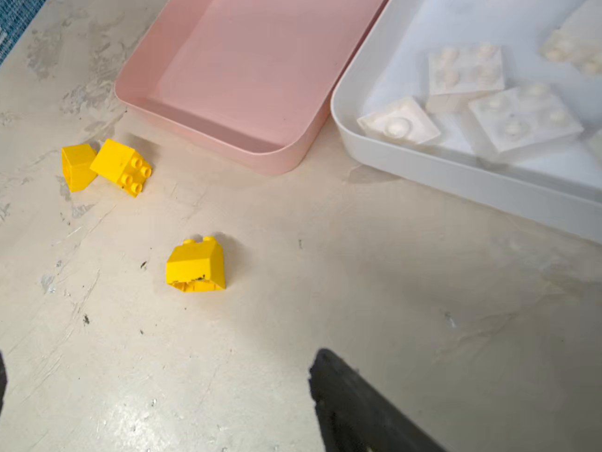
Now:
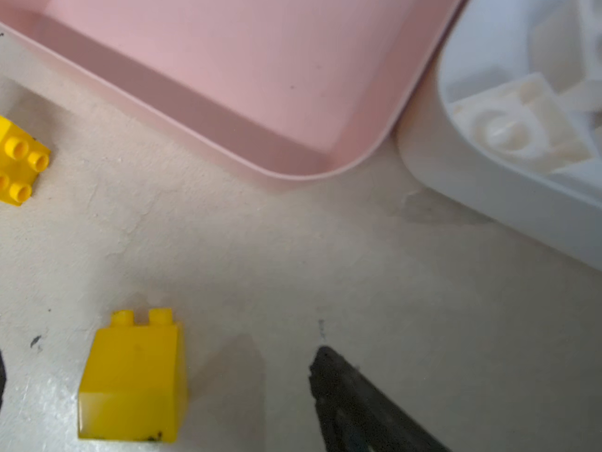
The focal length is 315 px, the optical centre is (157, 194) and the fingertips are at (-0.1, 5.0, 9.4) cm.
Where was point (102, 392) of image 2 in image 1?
[176, 262]
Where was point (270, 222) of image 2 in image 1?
[272, 191]
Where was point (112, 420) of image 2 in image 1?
[180, 271]
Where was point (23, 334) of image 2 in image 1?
[137, 262]
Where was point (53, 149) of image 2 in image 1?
[153, 166]
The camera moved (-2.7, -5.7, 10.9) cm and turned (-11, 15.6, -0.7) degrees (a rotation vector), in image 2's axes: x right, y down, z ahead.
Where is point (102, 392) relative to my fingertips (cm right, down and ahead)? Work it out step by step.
In image 1: (176, 262)
Lens distortion: small
Without the rotation = (176, 262) rotated by (11, -15.6, 0.7) degrees = (89, 201)
Parallax in y = 201 - 392 = -191 px
Pixels from centre = 201 - 194 = 7 px
Depth = (focal length · move down - pixels from centre · move ahead) / parallax = (315 · (-5.7) - 7 · 10.9) / (-191) = (-1795.5 - 76.3) / (-191) = -1871.8 / (-191) = 9.8 cm
Right of the camera ≈ -1.7 cm
Down from the camera ≈ 5.8 cm
From the fingertips = (right, down, depth) - fingertips = (-1.7, 5.8, 9.8) - (-0.1, 5.0, 9.4) = (-1.6, 0.8, 0.4) cm
Between the fingers? yes
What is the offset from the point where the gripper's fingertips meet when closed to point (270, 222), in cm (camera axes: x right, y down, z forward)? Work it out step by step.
In image 1: (272, 191)
Lens distortion: small
Without the rotation = (272, 191) rotated by (11, -15.6, 0.7) degrees = (183, 132)
Parallax in y = 132 - 222 = -90 px
Pixels from centre = 132 - 194 = -62 px
Depth = (focal length · move down - pixels from centre · move ahead) / parallax = (315 · (-5.7) - (-62) · 10.9) / (-90) = (-1795.5 - (-675.8)) / (-90) = -1119.7 / (-90) = 12.4 cm
Right of the camera = (x - centre x) · depth / focal length = (270 - 157) · 12.4 / 315 = 4.4 cm
Down from the camera = (y - centre y) · depth / focal length = (222 - 194) · 12.4 / 315 = 1.1 cm
From the fingertips = (right, down, depth) - fingertips = (4.4, 1.1, 12.4) - (-0.1, 5.0, 9.4) = (4.5, -3.9, 3.0) cm
Between the fingers? no
